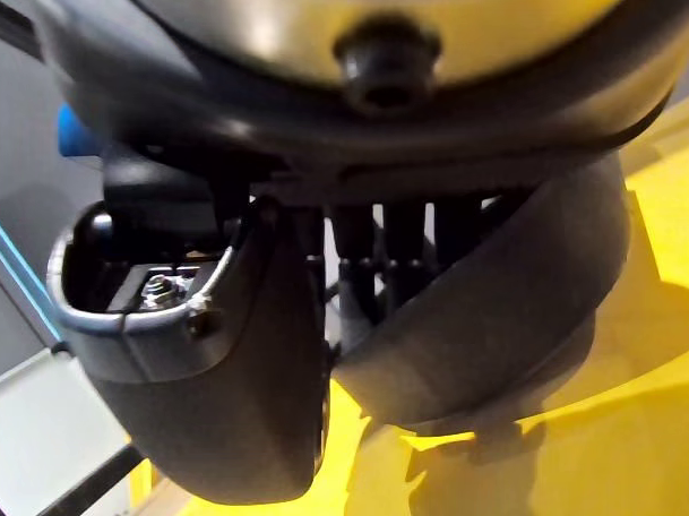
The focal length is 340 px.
<question>How far is the surface at (514, 462) away from the surface at (406, 119)?</question>
<answer>roughly 10.5 cm</answer>
<question>How far is the surface at (299, 364) away from the surface at (636, 345)?</question>
<answer>roughly 10.7 cm</answer>
<question>How far is the surface at (457, 329) away from the surface at (394, 137)?</question>
<answer>roughly 5.3 cm</answer>
<question>The surface at (514, 462) and the surface at (406, 119): which is further from the camera?</question>
<answer>The surface at (514, 462), by depth.</answer>
<question>Who is nearer to the camera, the surface at (609, 478) or the surface at (636, 345)?</question>
<answer>It looks like the surface at (609, 478) is nearer.</answer>
<question>How far off is the surface at (394, 137) from whoever took this picture?</question>
<answer>Looks like 4.9 cm.</answer>
